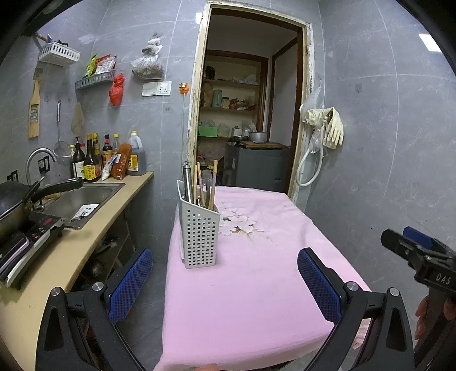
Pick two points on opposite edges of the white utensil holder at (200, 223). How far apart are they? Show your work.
Physical size ≈ 7.4 cm
Edge pixels: (180, 224), (219, 222)
Apparent size = √((219 - 180)² + (224 - 222)²) = 39 px
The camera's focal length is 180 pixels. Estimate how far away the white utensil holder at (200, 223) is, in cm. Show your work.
Distance = focal length · physical size / apparent size = 180 · 7.4 / 39 = 34.2 cm
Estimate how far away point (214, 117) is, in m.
2.149
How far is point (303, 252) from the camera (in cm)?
9.3
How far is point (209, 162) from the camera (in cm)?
229.1
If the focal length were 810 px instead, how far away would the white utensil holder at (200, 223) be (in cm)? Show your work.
Distance = focal length · physical size / apparent size = 810 · 7.4 / 39 = 153.7 cm
